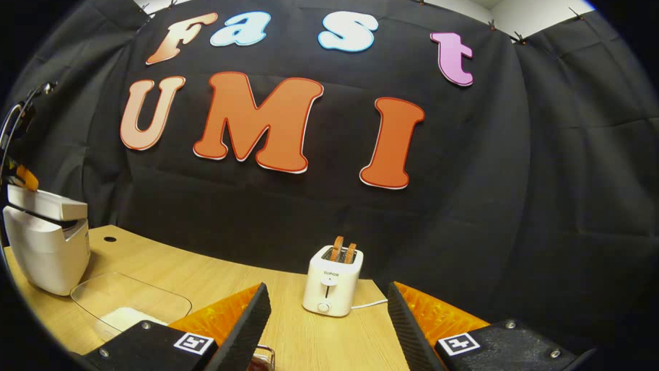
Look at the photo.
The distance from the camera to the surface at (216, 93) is 64.5 cm.
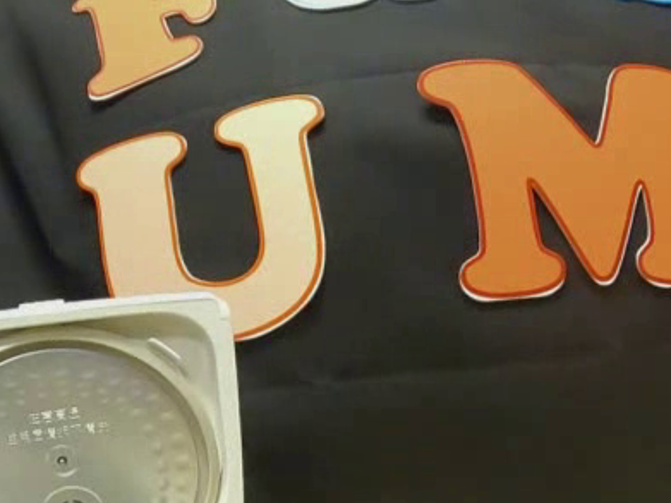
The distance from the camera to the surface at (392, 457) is 60.9 cm.
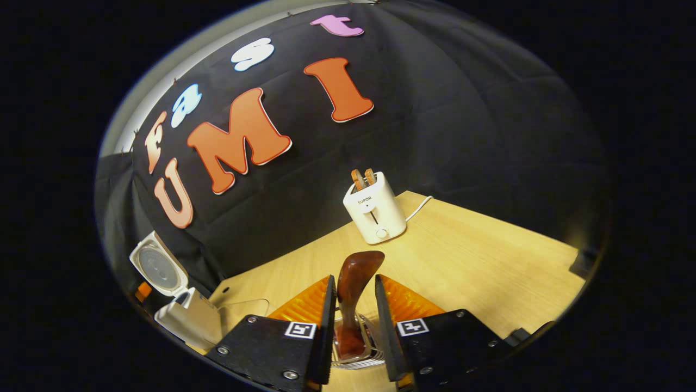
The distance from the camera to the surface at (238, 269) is 70.2 cm.
